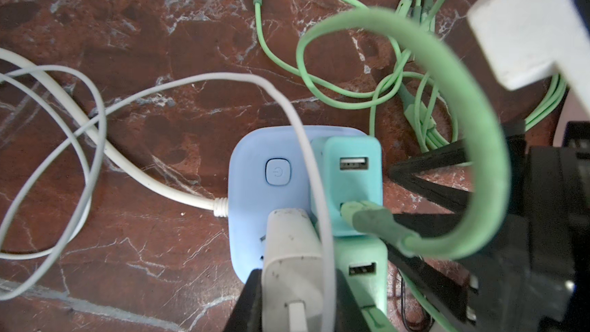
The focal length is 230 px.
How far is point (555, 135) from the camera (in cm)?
19.7
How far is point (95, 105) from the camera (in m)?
0.15
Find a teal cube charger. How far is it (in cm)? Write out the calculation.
Position in the image: (348, 156)
Endpoints: (324, 187), (382, 182)
Span in the image = sqrt((382 - 324)**2 + (187 - 182)**2) = 58 px
Physical span ~ 2.7 cm
Distance from the camera = focal length * physical span / span in the image = 230 * 2.7 / 58 = 10.7 cm
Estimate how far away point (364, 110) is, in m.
0.18
